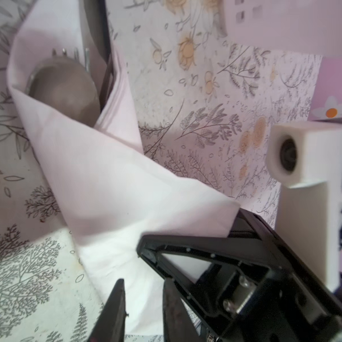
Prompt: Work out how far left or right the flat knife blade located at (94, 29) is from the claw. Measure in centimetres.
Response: The lateral move that lines the hand up with the flat knife blade located at (94, 29) is 2.5 centimetres to the left.

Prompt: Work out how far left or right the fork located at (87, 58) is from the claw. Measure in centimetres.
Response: The lateral move that lines the hand up with the fork located at (87, 58) is 2.8 centimetres to the left.

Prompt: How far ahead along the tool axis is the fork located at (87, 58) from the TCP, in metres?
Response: The forward distance from the fingertips along the approach axis to the fork located at (87, 58) is 0.053 metres.

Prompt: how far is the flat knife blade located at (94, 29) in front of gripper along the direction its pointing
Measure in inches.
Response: Measured along the approach axis, the fingertips are short of the flat knife blade located at (94, 29) by 2.3 inches.

